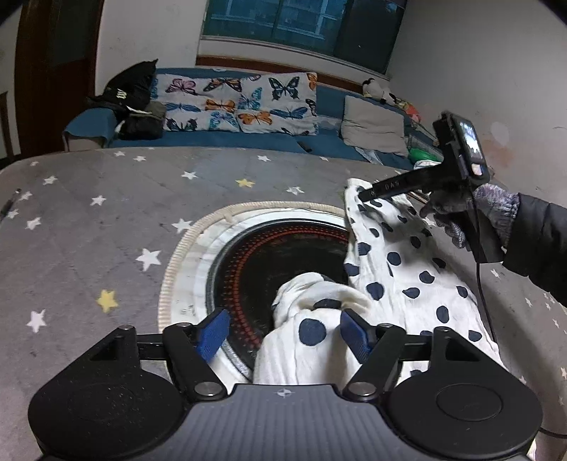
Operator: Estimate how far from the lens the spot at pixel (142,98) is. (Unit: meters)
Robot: 1.153
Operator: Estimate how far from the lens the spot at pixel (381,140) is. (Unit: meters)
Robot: 1.847
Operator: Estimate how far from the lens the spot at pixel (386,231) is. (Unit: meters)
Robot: 0.336
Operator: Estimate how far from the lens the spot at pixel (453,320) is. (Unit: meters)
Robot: 0.236
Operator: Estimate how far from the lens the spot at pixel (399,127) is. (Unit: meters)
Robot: 1.884
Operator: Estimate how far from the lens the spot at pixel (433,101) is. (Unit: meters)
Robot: 1.852
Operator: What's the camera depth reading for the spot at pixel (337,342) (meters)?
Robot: 0.153
